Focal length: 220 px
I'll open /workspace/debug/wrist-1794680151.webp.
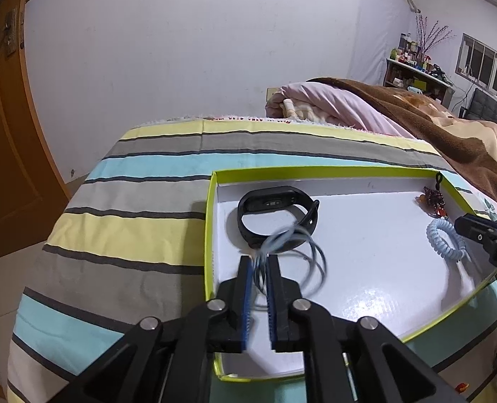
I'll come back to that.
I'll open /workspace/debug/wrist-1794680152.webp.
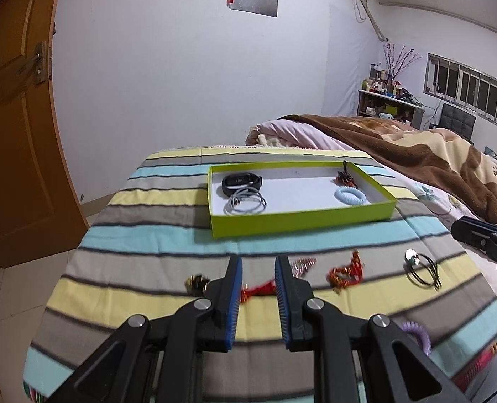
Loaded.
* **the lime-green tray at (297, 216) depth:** 258 millimetres.
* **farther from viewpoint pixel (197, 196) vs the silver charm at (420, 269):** Pixel (197, 196).
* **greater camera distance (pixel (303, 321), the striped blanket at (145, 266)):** The striped blanket at (145, 266).
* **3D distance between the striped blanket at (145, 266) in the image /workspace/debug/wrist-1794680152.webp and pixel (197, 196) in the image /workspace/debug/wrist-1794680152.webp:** 153 millimetres.
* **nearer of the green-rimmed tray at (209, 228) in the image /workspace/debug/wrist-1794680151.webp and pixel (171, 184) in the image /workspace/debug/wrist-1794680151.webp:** The green-rimmed tray at (209, 228) in the image /workspace/debug/wrist-1794680151.webp.
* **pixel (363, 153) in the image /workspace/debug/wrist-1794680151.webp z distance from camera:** 271 millimetres.
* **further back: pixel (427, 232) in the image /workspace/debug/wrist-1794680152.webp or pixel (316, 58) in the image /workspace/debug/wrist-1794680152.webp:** Pixel (316, 58) in the image /workspace/debug/wrist-1794680152.webp.
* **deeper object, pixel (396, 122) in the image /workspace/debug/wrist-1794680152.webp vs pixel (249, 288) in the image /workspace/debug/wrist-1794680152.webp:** Pixel (396, 122) in the image /workspace/debug/wrist-1794680152.webp.
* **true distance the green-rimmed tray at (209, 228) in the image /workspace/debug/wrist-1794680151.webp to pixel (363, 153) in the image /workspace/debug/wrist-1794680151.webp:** 244 millimetres.
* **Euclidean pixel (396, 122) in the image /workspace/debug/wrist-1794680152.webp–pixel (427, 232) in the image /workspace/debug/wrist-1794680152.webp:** 1556 millimetres.
